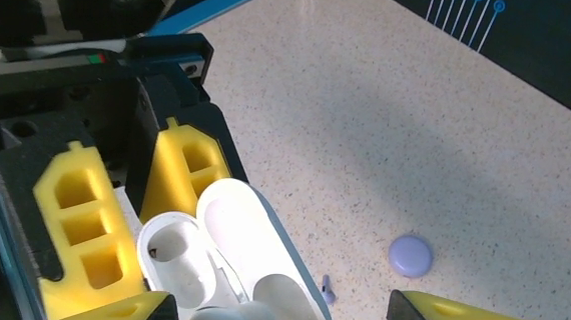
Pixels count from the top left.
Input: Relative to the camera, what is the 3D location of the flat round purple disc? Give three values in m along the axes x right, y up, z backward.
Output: (0.153, -0.103, -0.446)
